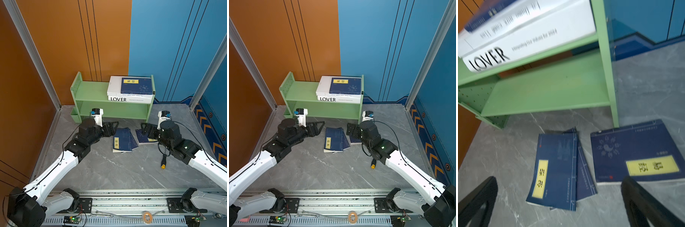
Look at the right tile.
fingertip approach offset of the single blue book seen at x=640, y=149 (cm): 17.0
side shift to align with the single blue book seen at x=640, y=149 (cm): right by 20.1
